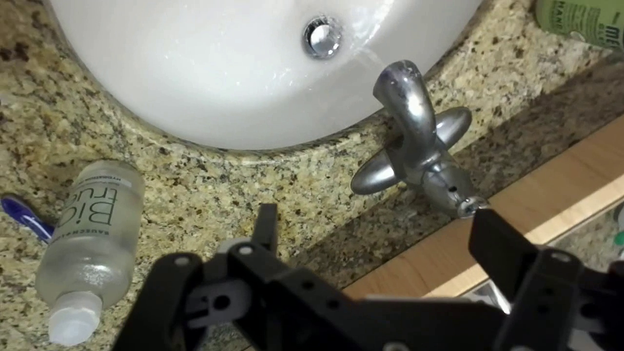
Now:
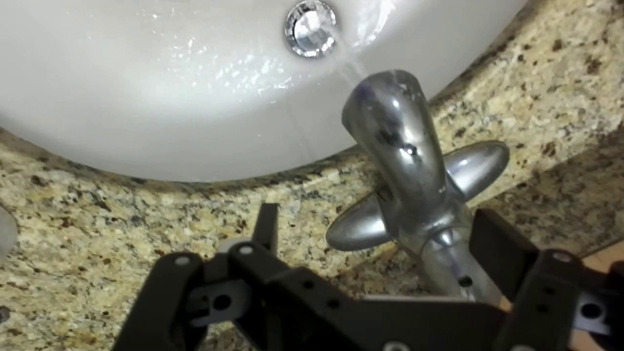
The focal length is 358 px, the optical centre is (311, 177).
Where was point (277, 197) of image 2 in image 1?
[318, 155]
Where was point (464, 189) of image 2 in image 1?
[444, 141]
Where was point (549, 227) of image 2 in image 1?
[501, 161]
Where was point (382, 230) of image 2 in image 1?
[391, 174]
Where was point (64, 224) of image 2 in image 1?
[175, 183]
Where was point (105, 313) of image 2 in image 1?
hidden
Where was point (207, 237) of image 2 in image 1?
[269, 189]
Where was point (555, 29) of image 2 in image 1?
[492, 31]
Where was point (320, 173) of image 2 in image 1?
[347, 137]
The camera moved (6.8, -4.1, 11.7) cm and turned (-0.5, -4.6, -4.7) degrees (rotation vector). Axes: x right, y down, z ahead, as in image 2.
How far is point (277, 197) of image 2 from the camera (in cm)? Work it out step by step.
Same point in image 1: (318, 155)
Lens distortion: small
Corrected for the turn = (318, 155) rotated by (0.5, 4.6, 4.7) degrees = (349, 154)
Shift in x = 349 - 277 = 72 px
Pixels from centre = 349 - 311 = 38 px
Depth = (focal length × move right - pixels from centre × move ahead) / shift = (358 × 6.8 - 38 × 11.7) / 72 = (2434.4 - 444.6) / 72 = 1989.8 / 72 = 27.6 cm
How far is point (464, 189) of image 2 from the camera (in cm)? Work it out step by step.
Same point in image 1: (444, 141)
Lens distortion: small
Corrected for the turn = (444, 141) rotated by (0.5, 4.6, 4.7) degrees = (481, 149)
Shift in y = 149 - 189 = -40 px
Pixels from centre = 149 - 177 = -28 px
Depth = (focal length × move down - pixels from centre × move ahead) / shift = (358 × (-4.1) - (-28) × 11.7) / (-40) = (-1467.8 - (-327.6)) / (-40) = -1140.2 / (-40) = 28.5 cm
